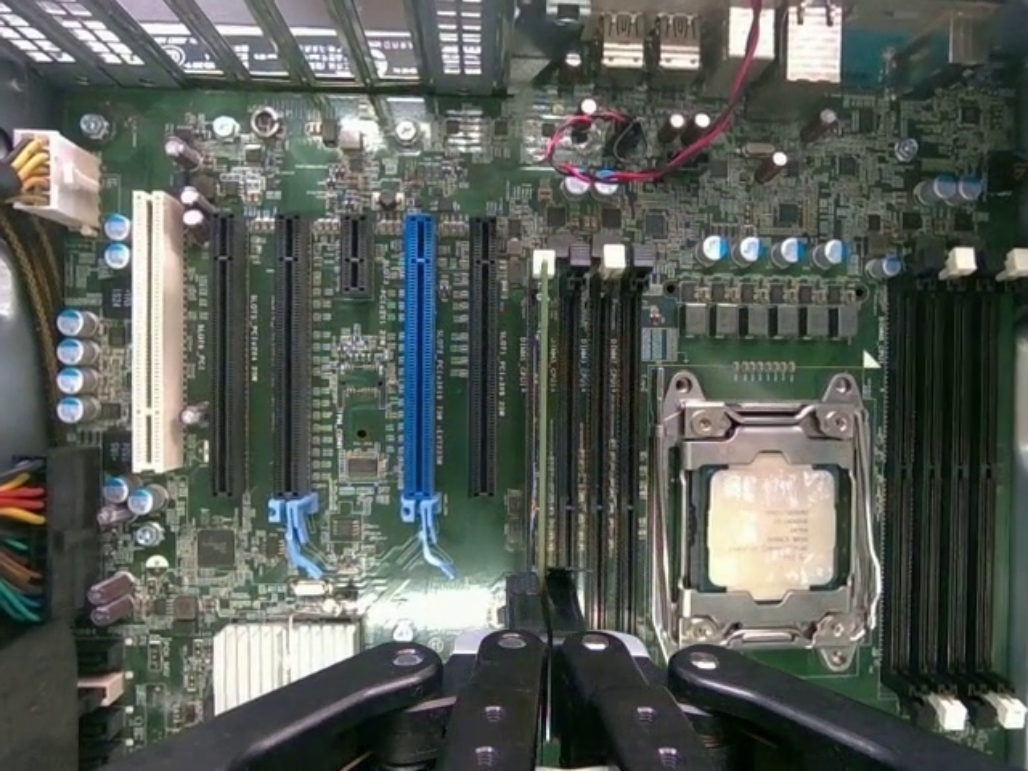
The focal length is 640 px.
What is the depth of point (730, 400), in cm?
21.4
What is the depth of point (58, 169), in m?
0.182
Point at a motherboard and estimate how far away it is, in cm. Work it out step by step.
Location: (447, 365)
Opposite edges: (65, 410), (1009, 419)
Apparent span = √((1009 - 65)² + (419 - 410)²) = 944 px
Physical span ≈ 31.5 cm
Distance from the camera = focal length · physical span / apparent span = 640 · 31.5 / 944 = 21.4 cm
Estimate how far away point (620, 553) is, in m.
0.211
